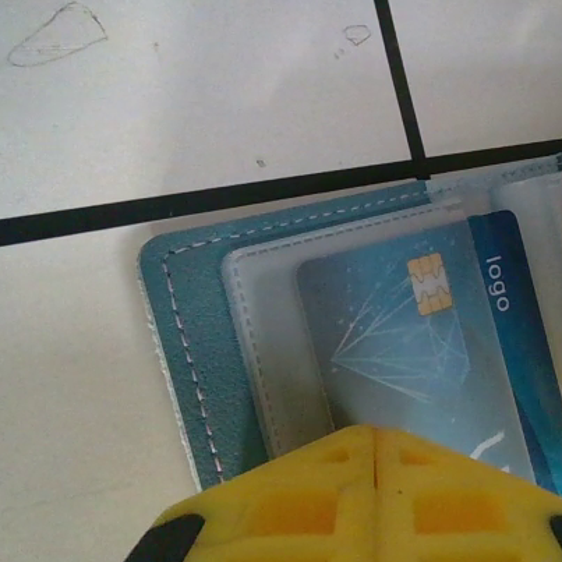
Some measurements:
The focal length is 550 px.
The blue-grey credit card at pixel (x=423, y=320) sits 3cm from the gripper's fingertips.
